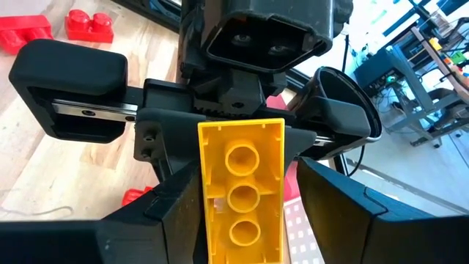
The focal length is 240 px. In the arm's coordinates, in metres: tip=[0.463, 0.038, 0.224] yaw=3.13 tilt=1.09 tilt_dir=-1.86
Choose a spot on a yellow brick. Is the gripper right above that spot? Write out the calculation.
Yellow brick: pixel (242, 191)
Going straight down, the gripper lands at: (256, 171)
Error right in the picture ~ -0.009 m
Error up in the picture ~ -0.012 m
Picture right, in the arm's axes = (cos(yaw), sin(yaw)) = (cos(3.13), sin(3.13)) = (-1.000, 0.012)
Picture up, in the arm's axes = (-sin(yaw), cos(yaw)) = (-0.012, -1.000)
Move = error right * picture right + error up * picture up = -0.009 * (-1.000, 0.012) + (-0.012) * (-0.012, -1.000) = (0.009, 0.012) m
New position = tip + move = (0.463, 0.038) + (0.009, 0.012) = (0.472, 0.050) m
Distance to move = sqrt(0.009**2 + 0.012**2) = 0.015 m
Lined up (within 0.02 m)? 0.015 < 0.02, so yes
